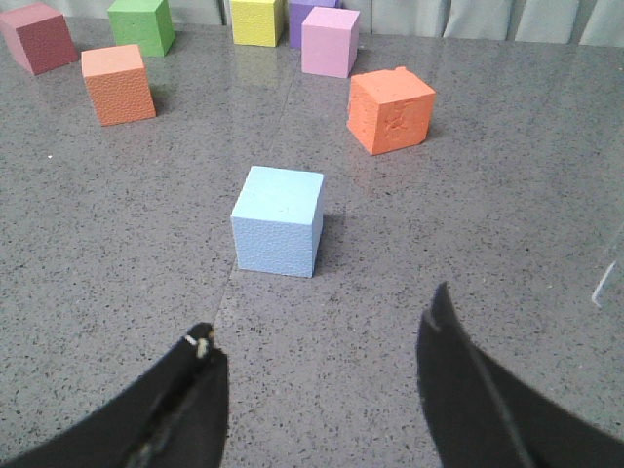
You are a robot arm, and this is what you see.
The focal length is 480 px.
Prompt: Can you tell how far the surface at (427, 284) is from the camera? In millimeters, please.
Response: 373 millimetres.

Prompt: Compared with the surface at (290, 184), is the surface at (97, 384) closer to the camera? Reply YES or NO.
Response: YES.

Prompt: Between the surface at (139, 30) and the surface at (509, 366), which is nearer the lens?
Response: It's the surface at (509, 366).

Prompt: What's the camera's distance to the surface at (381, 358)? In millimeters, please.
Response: 327 millimetres or so.

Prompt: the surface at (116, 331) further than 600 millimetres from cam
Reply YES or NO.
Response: NO.

